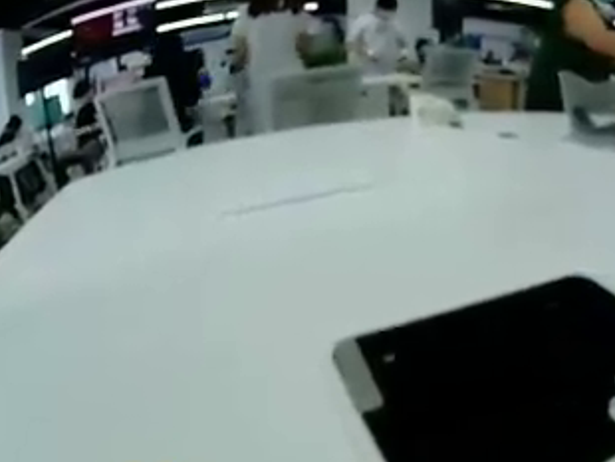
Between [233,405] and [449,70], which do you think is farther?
[449,70]

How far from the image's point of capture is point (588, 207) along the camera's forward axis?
17.99 inches

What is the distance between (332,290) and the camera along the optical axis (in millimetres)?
347

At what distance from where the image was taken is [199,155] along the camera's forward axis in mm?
991

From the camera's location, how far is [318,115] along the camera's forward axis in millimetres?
1757

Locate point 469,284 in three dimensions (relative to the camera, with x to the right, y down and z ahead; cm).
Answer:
(13.2, 4.3, 32.7)

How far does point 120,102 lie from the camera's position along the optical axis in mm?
1970

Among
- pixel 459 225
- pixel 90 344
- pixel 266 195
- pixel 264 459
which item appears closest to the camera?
pixel 264 459

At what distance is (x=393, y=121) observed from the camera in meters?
1.11

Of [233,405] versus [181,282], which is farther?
[181,282]

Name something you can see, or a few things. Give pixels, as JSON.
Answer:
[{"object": "mirror", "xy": [520, 391]}]

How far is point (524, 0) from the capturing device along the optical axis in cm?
471.5

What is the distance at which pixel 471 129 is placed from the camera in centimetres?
97.0

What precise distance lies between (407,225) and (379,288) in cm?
13.7

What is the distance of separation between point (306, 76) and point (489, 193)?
131.6 cm

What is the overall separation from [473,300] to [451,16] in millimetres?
4363

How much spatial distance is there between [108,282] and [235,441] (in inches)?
11.36

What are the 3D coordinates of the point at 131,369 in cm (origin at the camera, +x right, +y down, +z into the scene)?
(-13.7, 9.6, 28.6)
